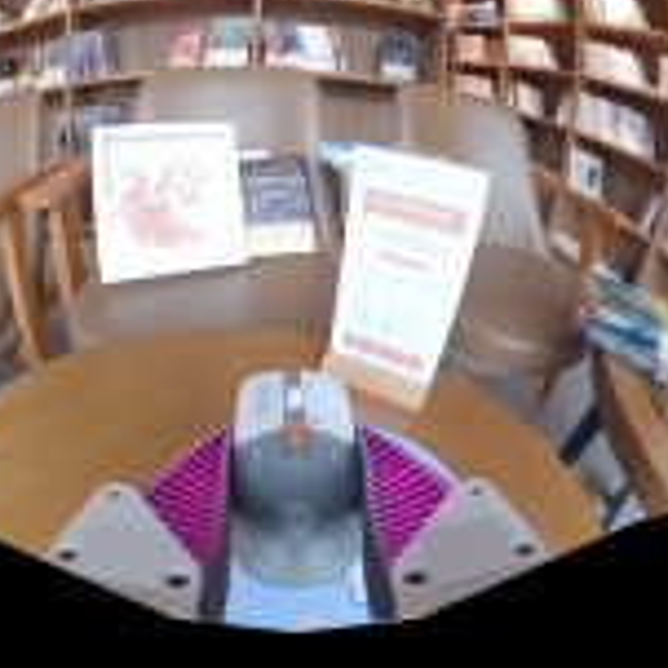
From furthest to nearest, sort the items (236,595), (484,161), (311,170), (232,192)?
(484,161) > (311,170) > (232,192) > (236,595)

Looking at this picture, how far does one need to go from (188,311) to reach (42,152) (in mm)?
602

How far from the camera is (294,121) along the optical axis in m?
0.773

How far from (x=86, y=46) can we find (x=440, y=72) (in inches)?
64.96

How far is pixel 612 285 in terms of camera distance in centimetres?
53.5

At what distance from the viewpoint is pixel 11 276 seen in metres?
0.522

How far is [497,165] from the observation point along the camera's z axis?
36.63 inches

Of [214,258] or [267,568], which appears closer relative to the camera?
[267,568]

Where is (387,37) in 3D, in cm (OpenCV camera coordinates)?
(28.9, -135.8, 140.6)

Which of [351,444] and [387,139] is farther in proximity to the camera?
[387,139]

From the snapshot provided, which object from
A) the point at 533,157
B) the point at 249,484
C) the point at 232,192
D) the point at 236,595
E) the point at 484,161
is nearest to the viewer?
the point at 249,484

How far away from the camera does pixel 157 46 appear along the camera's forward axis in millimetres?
1324

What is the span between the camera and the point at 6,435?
24.0 cm

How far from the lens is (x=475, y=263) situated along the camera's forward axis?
0.862 m

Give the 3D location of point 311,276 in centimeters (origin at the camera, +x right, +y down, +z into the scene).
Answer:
(-4.1, -10.7, 71.7)

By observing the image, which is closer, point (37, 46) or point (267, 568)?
point (267, 568)

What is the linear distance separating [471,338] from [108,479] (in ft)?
1.960

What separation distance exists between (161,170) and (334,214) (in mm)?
381

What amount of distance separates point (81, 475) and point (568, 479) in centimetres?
41.3

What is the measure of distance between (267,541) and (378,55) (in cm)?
209.6

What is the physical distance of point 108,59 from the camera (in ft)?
3.872

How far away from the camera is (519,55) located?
1977 millimetres

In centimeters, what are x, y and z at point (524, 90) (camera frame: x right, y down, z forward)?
(143.3, -166.4, 211.9)
